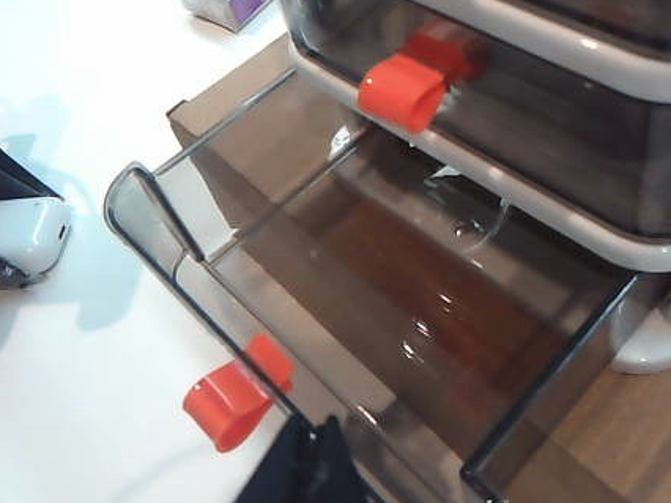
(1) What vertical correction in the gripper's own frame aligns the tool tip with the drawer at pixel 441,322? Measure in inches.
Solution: Down: 2.5 inches.
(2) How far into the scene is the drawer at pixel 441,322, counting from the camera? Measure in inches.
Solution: 8.1 inches.
